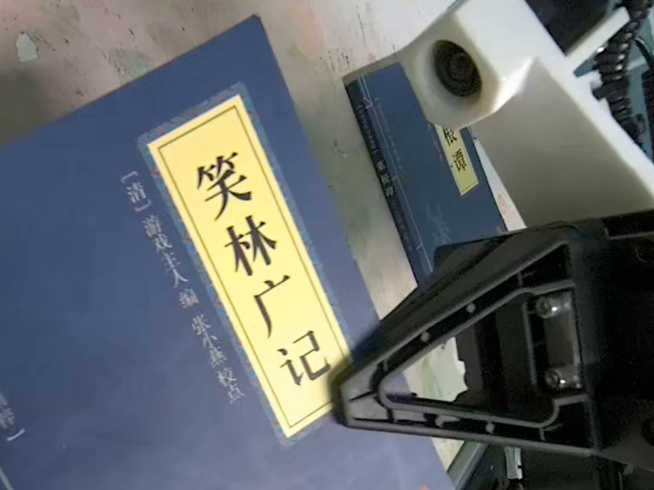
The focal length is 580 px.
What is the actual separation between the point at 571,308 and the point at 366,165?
10.74 inches

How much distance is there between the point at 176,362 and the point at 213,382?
0.013m

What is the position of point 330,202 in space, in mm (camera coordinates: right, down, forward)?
(-1, -10, 183)

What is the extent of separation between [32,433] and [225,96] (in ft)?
0.332

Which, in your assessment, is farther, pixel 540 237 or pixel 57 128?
pixel 540 237

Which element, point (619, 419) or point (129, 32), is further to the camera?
point (129, 32)

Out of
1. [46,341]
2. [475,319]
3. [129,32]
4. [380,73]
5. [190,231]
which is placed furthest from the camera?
[380,73]

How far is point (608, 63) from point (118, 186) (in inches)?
6.00

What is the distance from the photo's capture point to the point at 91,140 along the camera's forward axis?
0.150 meters

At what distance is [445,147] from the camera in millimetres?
518

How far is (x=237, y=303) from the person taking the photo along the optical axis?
165 mm

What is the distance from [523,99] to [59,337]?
14.7cm

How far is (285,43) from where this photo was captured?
39.4cm

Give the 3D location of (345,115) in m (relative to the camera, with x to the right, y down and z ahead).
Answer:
(0.006, -0.078, 0.433)

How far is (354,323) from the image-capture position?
18.3cm

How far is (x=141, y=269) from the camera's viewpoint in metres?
0.152

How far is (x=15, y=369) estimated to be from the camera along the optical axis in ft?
0.430

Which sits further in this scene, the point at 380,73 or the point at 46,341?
the point at 380,73

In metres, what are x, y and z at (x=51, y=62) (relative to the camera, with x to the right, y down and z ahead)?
(-0.115, -0.071, 0.238)

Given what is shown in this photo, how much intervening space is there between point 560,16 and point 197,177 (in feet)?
0.355

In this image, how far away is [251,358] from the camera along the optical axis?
16.5cm

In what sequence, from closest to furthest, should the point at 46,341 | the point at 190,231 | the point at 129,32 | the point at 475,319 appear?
the point at 46,341, the point at 190,231, the point at 475,319, the point at 129,32

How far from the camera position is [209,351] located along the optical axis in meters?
0.159
